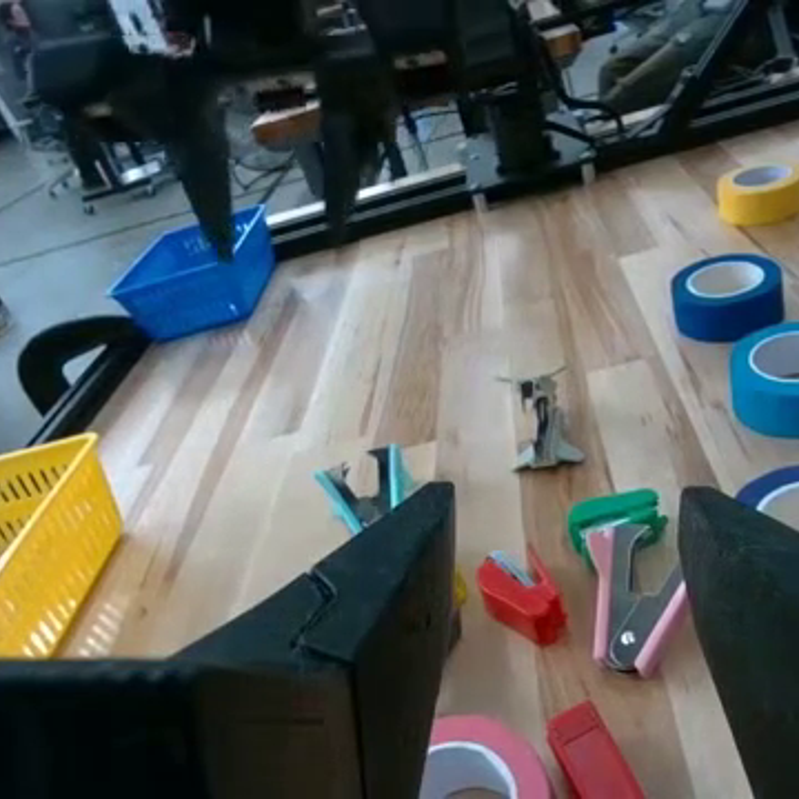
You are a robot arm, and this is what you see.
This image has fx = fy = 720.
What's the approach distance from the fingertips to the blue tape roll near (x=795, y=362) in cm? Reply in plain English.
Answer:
The approach depth from the fingertips to the blue tape roll near (x=795, y=362) is about 23.7 centimeters.
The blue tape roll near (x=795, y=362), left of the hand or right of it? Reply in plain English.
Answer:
For alignment with the blue tape roll near (x=795, y=362), the direction of travel is right.
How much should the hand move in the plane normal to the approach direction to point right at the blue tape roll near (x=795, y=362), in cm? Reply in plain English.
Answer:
To center the blue tape roll near (x=795, y=362) on the tool axis, the gripper moves 12.8 centimeters to the right and 4.3 centimeters down.
